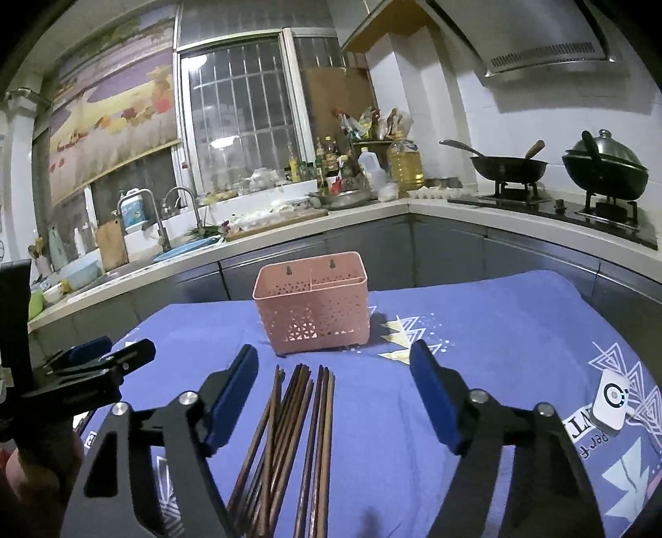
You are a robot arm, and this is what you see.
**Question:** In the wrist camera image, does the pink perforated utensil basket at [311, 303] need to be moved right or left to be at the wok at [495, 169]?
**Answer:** right

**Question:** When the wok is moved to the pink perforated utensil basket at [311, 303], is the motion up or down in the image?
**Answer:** down

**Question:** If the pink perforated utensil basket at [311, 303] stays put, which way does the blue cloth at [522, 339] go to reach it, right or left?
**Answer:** left

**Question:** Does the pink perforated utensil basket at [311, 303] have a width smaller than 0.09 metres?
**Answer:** No

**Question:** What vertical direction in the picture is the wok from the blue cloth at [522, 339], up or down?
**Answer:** up

